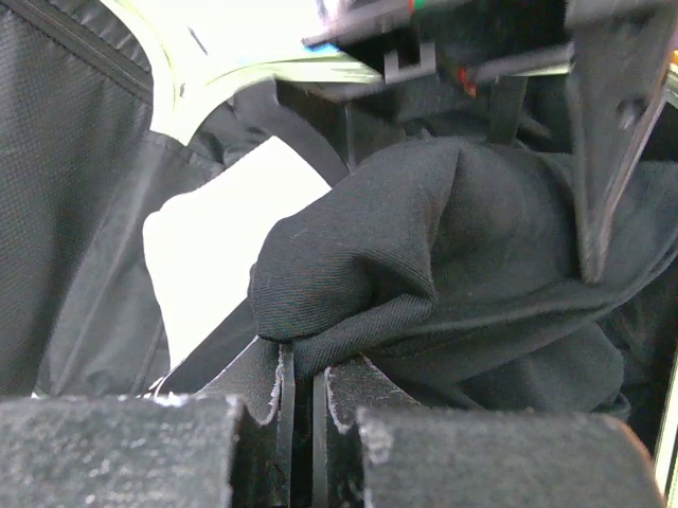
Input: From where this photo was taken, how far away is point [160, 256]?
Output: 356 mm
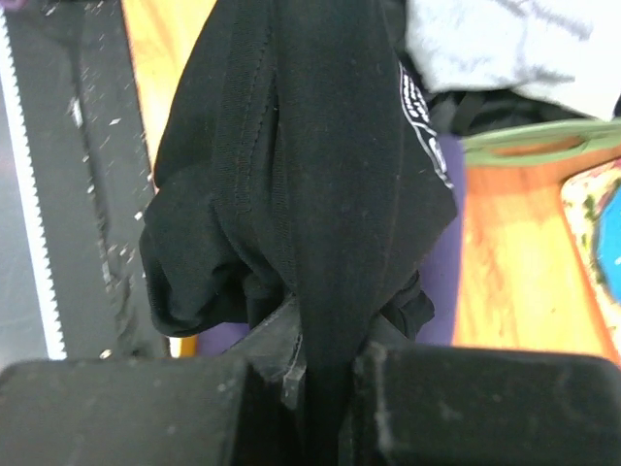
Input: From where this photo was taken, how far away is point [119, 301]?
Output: 445 mm
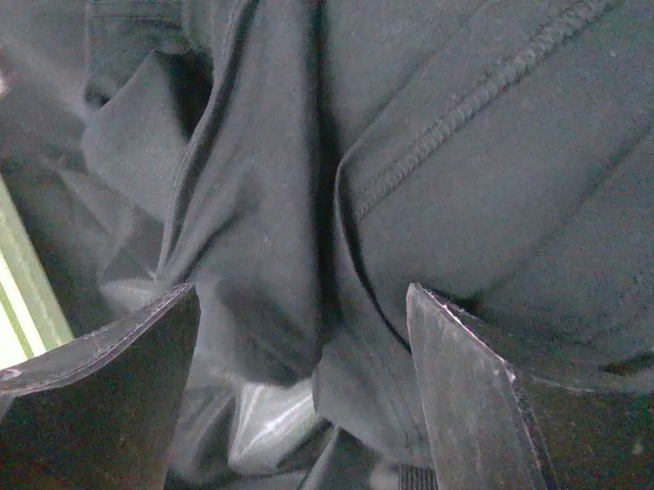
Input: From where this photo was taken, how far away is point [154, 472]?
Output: 106 mm
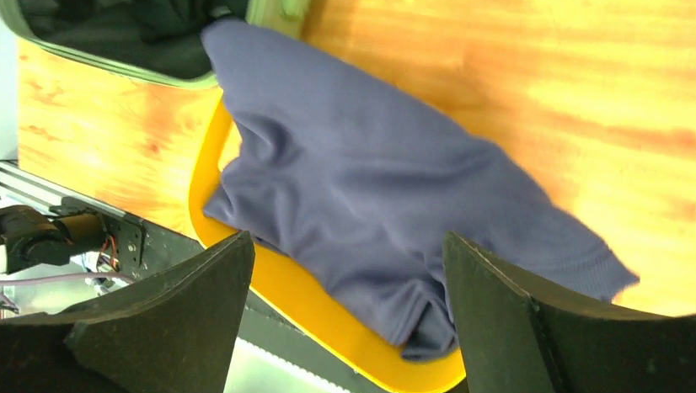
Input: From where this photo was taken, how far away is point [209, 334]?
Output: 103 mm
